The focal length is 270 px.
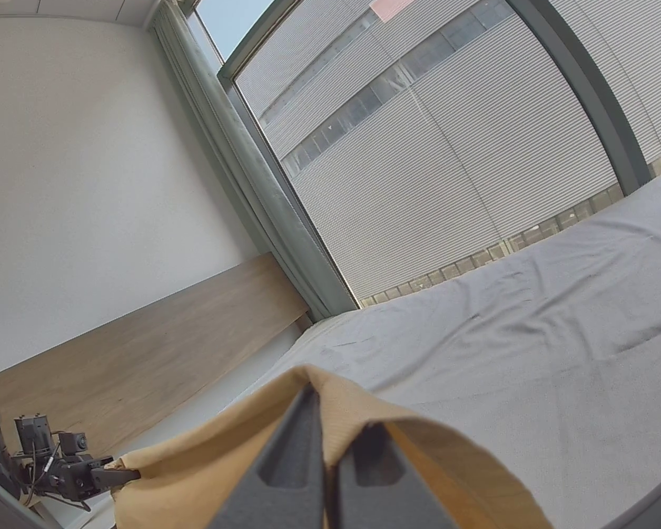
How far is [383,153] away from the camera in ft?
3.84

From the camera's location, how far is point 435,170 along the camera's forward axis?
1078mm

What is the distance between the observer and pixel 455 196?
106.7 cm

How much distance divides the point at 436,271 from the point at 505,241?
33.1 centimetres

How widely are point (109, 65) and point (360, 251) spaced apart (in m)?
1.92

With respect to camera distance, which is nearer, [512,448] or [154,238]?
[512,448]

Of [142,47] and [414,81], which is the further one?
[142,47]

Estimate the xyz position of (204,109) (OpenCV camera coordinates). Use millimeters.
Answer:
(-731, -877, 1334)

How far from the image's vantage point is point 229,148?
1.35 meters

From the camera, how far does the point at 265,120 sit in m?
1.45

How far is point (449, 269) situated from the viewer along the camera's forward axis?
3.848 ft

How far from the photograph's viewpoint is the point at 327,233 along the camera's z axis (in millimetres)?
1450

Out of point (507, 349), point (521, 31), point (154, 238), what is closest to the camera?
point (507, 349)

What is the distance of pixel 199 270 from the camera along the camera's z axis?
1.23m

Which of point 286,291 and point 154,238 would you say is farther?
point 286,291

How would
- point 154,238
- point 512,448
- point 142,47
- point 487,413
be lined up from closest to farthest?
point 512,448
point 487,413
point 154,238
point 142,47

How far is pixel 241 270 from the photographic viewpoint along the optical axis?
4.334ft

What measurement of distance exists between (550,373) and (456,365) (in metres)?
0.20

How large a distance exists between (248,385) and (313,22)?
1.80 metres

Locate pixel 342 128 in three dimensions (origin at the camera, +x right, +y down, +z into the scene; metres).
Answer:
(0.057, -0.659, 1.234)

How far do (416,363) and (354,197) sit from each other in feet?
2.94

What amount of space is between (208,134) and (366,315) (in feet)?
4.30

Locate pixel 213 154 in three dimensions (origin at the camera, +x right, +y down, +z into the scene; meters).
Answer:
(-0.699, -0.642, 1.455)
